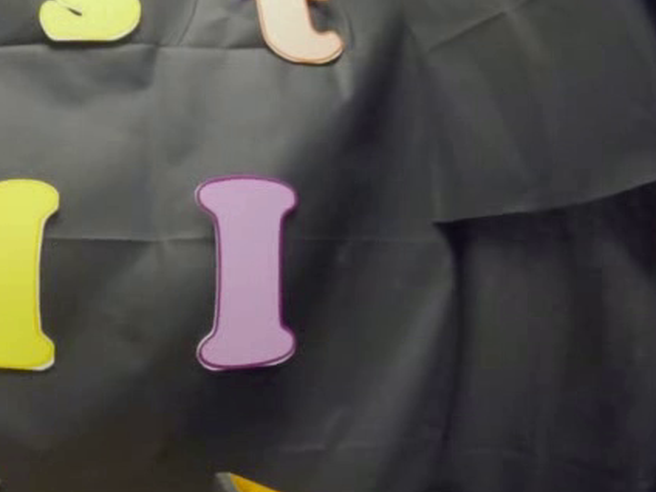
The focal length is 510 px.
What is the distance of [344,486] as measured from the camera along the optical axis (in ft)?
2.676

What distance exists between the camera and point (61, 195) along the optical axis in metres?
0.686

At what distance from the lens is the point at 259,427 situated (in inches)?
30.14

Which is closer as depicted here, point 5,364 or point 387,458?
point 5,364

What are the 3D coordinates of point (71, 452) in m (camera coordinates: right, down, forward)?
(-0.366, 0.359, 0.638)

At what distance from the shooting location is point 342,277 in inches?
33.89

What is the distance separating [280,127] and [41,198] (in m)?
0.413

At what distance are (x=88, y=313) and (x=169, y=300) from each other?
12.3cm

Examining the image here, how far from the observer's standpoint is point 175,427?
70.9 cm

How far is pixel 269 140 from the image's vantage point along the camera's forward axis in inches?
32.63

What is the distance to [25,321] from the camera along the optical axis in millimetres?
640

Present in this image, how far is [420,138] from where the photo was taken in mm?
1005

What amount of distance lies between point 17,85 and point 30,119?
0.083m

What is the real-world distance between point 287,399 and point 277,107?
0.546 m

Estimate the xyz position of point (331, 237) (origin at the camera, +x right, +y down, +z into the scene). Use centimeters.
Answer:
(0.7, -1.7, 85.7)

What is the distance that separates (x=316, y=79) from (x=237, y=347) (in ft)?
1.784

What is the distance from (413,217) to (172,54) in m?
0.533

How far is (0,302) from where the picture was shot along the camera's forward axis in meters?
0.628

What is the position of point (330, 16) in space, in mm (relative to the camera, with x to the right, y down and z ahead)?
(53, -520, 953)
